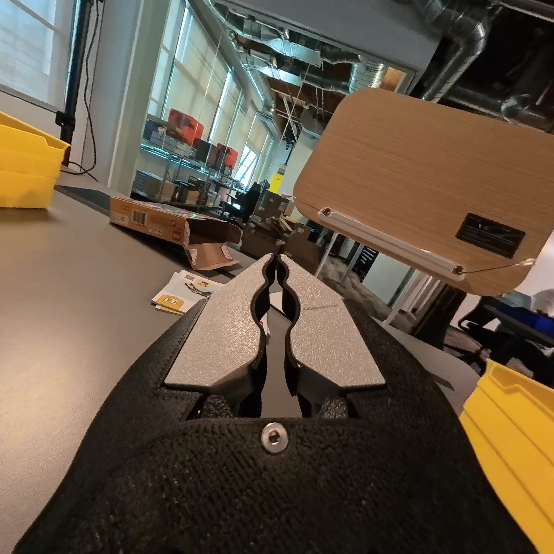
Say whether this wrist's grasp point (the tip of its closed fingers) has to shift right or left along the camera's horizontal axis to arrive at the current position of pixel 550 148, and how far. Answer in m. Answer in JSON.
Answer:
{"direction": "right", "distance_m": 0.364}

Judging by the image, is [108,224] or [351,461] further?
[108,224]

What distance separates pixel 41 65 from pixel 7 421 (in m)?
3.682

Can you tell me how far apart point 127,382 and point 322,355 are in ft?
0.188

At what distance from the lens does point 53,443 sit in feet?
0.391

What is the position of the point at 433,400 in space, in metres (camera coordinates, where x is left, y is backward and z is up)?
(-0.041, -0.061, -0.032)

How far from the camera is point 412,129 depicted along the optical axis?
0.353 meters

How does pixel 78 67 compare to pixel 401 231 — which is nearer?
pixel 401 231

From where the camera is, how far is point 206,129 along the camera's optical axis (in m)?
4.900

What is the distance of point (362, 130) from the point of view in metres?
0.371

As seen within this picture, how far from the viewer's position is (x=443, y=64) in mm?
2258

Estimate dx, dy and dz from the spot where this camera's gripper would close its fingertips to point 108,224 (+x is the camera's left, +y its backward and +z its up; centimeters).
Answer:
(29.0, -24.7, 7.7)

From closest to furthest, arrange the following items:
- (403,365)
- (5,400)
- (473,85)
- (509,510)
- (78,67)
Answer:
(403,365), (5,400), (509,510), (78,67), (473,85)

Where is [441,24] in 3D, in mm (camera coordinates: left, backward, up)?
(-1335, -1888, 2055)

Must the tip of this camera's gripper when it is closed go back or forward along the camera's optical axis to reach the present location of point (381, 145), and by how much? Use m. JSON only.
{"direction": "forward", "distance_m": 0.208}

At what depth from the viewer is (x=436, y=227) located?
330mm

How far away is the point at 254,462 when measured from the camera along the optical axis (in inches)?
1.83

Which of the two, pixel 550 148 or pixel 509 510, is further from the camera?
pixel 550 148

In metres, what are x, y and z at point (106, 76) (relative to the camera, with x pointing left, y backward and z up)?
(1.884, -2.566, 2.212)

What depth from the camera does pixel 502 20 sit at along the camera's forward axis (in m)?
2.150

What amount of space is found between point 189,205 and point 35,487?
4.581 metres

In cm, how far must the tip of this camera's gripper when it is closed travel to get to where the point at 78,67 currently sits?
87.4

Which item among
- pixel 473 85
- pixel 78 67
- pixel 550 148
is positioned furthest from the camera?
pixel 473 85

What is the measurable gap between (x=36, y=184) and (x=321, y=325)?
449 millimetres

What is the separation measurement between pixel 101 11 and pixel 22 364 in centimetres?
393.9

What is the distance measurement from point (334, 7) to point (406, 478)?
3.326 m

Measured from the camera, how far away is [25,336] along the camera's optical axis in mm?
164
